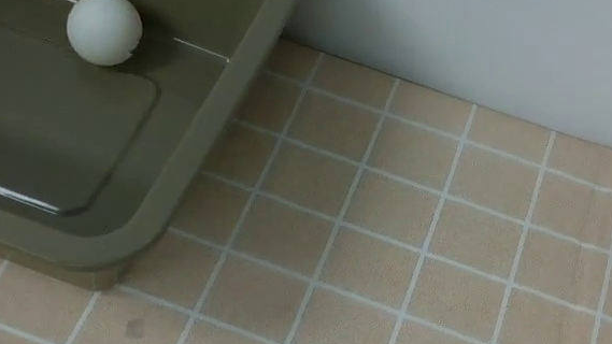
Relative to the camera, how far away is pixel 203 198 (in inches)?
20.38

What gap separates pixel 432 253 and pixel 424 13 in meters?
0.133

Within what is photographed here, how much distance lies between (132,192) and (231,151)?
0.196ft

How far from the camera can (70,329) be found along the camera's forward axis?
0.469 m

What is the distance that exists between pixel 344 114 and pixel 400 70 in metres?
0.048

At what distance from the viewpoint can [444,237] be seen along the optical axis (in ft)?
1.698

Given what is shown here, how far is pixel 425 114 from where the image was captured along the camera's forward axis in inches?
22.22

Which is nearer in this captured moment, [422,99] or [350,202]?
[350,202]

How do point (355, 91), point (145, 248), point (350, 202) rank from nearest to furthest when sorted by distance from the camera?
point (145, 248) → point (350, 202) → point (355, 91)

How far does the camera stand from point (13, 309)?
47.2cm

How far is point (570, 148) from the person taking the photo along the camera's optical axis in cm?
56.0

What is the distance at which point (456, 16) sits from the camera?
532 mm

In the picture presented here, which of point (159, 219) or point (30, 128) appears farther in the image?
point (30, 128)

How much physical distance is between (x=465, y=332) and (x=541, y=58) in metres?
0.159

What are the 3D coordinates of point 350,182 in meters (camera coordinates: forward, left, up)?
(0.532, -0.024, -0.006)

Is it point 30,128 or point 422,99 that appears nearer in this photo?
point 30,128

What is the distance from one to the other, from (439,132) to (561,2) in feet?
0.337

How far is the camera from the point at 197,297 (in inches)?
19.09

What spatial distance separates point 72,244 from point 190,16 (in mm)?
209

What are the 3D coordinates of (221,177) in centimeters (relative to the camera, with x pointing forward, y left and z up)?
(52.6, 4.6, -0.3)

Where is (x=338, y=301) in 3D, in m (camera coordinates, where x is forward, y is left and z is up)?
(0.490, -0.016, -0.066)

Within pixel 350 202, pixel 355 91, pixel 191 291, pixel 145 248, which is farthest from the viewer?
pixel 355 91

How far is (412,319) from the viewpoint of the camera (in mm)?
489
